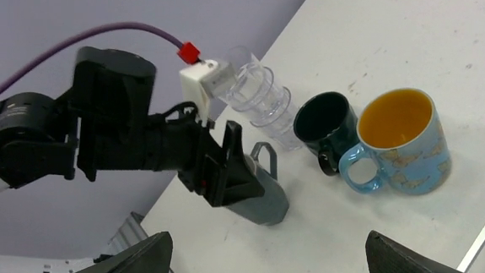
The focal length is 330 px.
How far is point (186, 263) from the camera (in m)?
0.620
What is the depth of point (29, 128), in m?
0.277
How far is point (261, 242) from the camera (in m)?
0.543
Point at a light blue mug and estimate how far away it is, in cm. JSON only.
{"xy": [401, 134], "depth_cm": 41.0}
